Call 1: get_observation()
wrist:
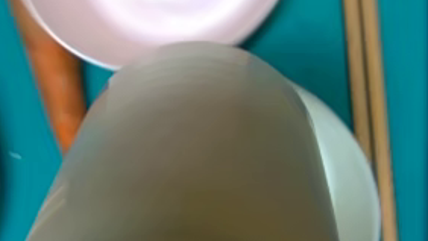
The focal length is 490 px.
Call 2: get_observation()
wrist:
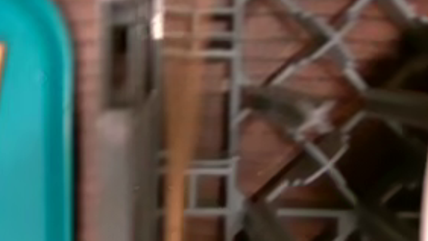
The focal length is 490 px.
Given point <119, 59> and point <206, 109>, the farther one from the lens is point <206, 109>.
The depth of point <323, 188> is 9.3 inches.
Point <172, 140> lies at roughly 8.7 inches from the camera.
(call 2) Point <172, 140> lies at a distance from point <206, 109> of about 0.8 inches.
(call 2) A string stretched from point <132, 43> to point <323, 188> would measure 5.4 inches.
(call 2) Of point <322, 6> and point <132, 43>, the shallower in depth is point <132, 43>.
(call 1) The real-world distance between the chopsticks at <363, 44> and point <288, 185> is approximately 6.1 inches.
